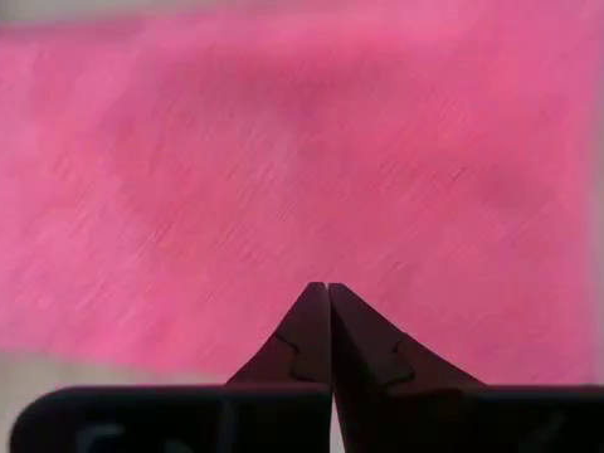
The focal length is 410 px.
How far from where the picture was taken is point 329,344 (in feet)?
0.235

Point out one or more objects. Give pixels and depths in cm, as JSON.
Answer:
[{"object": "pink towel", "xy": [271, 164], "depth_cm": 16.1}]

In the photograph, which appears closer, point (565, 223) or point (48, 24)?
point (565, 223)

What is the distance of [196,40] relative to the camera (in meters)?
0.166

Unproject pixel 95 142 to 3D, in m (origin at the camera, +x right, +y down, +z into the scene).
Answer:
(-0.090, -0.036, 0.175)

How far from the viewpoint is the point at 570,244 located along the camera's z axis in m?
0.142

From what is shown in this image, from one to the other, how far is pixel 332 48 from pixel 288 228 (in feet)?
0.232

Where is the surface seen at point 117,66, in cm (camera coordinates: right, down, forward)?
(-7.9, -6.9, 17.3)

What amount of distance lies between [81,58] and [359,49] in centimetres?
12.1

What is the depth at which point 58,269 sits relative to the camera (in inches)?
7.07

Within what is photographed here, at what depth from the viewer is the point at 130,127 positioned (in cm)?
17.2

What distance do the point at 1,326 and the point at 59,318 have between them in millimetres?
32

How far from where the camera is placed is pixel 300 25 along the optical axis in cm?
15.8

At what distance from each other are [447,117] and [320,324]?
0.103m

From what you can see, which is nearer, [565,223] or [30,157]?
[565,223]

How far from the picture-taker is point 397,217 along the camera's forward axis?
0.499 feet

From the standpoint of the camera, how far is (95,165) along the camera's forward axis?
175 mm
